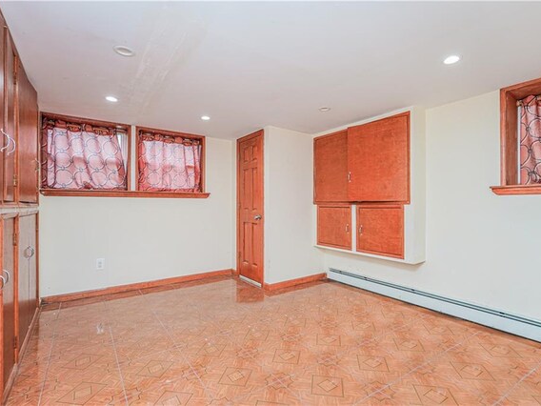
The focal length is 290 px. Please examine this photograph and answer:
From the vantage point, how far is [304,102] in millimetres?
3011

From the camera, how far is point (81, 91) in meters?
2.81

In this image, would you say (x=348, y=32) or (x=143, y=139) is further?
(x=143, y=139)

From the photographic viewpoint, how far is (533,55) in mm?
2007

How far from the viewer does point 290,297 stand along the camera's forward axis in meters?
3.61

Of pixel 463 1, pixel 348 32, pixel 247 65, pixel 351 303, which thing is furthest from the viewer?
pixel 351 303

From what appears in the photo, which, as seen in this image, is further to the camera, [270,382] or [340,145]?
[340,145]

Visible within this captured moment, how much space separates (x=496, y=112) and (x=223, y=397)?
321cm

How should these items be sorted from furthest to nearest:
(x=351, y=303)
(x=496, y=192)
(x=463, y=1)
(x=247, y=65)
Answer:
1. (x=351, y=303)
2. (x=496, y=192)
3. (x=247, y=65)
4. (x=463, y=1)

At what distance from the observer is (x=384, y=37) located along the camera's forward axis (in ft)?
5.98

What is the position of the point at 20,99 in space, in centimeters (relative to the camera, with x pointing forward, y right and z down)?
(215, -179, -74)

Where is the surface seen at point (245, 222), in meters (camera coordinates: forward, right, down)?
(4.49, -0.38, 0.30)

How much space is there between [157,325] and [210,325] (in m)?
0.49

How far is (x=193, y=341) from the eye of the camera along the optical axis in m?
2.47

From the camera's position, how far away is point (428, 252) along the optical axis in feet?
10.4

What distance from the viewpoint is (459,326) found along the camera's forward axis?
106 inches

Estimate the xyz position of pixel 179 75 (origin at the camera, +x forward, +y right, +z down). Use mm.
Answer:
(2411, -739, -1037)

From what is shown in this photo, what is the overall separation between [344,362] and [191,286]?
258cm

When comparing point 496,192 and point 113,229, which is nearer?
point 496,192

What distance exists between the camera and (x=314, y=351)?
89.8 inches

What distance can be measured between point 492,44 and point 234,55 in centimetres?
173

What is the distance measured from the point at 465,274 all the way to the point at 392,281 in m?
0.84

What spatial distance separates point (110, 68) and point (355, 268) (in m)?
3.56
